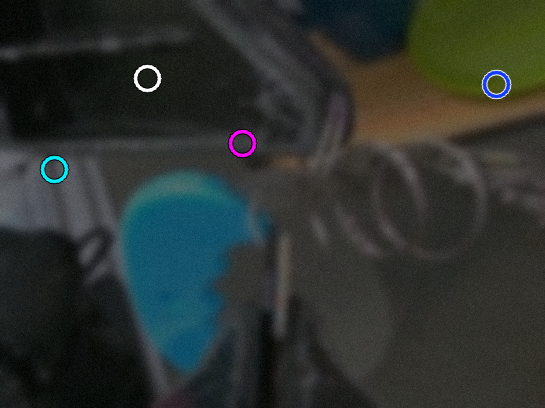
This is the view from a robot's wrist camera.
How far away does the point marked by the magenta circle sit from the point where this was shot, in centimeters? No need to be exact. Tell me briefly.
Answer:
Somewhere near 16 centimeters.
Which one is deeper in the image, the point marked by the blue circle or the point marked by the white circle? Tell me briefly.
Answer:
Farther: the point marked by the blue circle
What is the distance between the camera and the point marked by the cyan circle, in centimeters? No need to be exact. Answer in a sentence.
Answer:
I'd say 72 centimeters.
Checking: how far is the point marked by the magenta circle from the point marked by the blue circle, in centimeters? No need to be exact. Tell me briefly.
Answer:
Around 37 centimeters, point to point.
